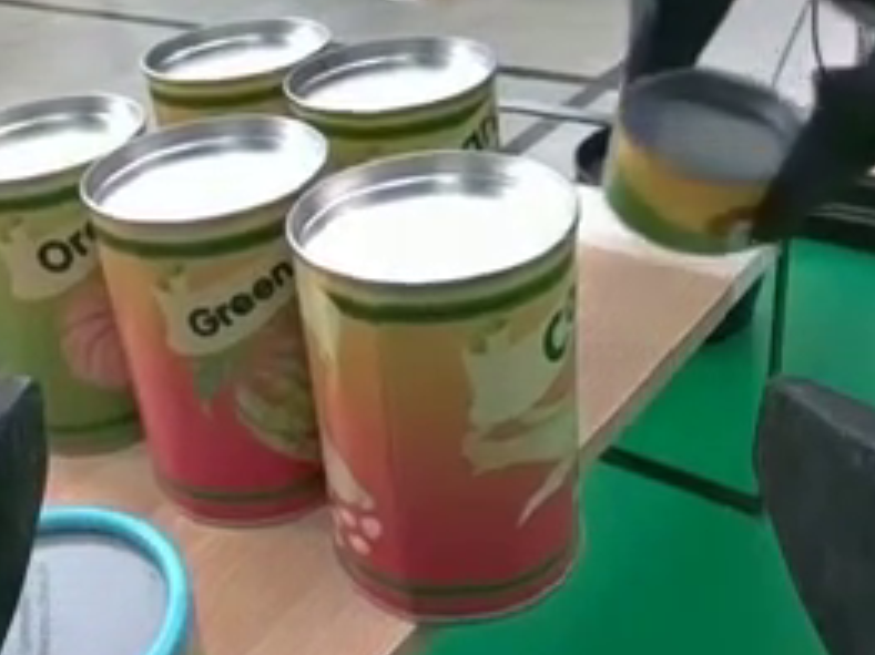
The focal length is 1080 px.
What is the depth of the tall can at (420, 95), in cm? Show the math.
Physical size: about 6.1 cm
Edge pixels: (294, 112), (495, 86)
Size in pixels = sqrt((495 - 294)^2 + (112 - 86)^2) = 203 px
Depth = focal length * physical size / size in pixels = 1080 * 6.1 / 203 = 32.5 cm
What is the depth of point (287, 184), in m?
0.274
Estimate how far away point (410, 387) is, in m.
0.234
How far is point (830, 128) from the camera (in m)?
0.307
